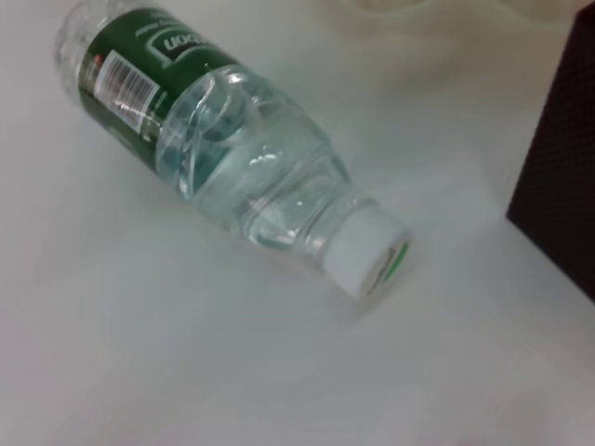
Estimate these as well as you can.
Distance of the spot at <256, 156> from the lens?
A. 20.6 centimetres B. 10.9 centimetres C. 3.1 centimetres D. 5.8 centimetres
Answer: A
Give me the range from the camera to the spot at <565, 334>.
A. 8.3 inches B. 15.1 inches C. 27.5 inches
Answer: A
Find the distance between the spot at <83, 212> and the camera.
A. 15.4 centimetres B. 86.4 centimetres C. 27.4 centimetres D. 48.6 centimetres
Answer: C
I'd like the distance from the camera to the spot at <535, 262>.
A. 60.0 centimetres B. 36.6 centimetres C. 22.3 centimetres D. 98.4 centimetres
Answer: C
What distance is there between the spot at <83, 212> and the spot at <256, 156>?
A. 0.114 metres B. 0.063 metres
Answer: A
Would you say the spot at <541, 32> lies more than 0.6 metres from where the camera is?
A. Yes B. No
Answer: B
